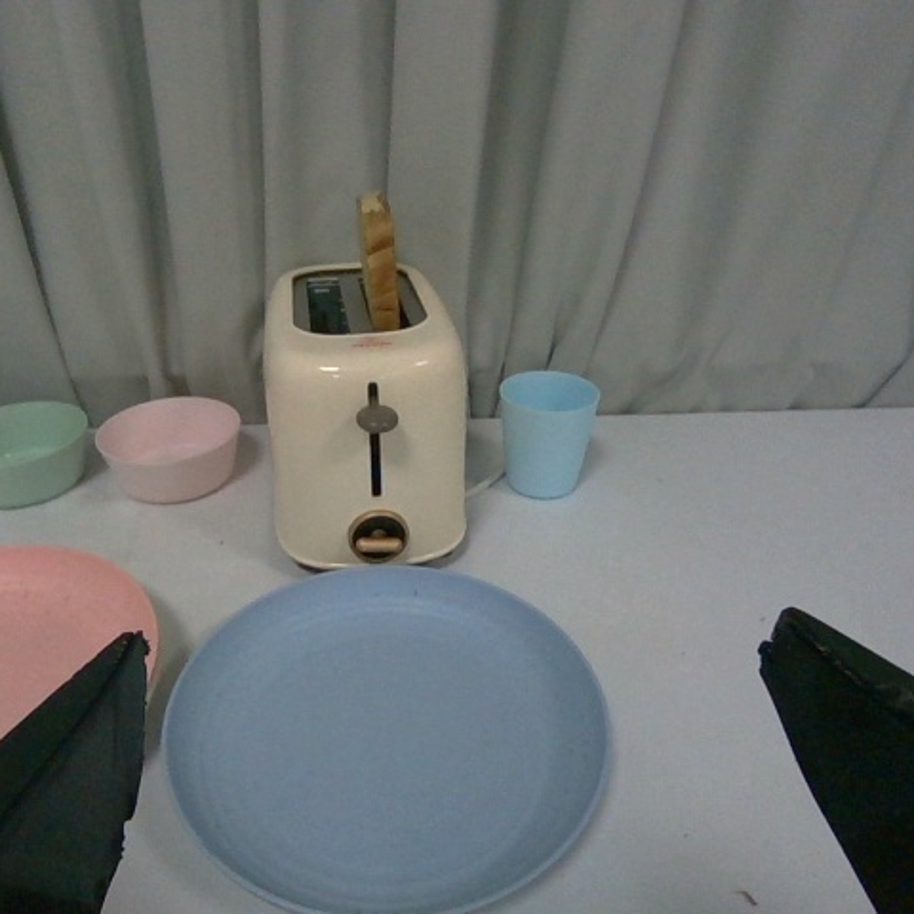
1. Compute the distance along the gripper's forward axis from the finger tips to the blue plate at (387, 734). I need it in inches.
approximately 7.9 in
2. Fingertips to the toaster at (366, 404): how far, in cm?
approximately 36.1 cm
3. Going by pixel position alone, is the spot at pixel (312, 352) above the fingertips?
yes
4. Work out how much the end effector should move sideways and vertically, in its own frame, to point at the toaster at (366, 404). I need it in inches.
left 0.3 in, down 5.0 in
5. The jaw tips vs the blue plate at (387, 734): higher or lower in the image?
higher
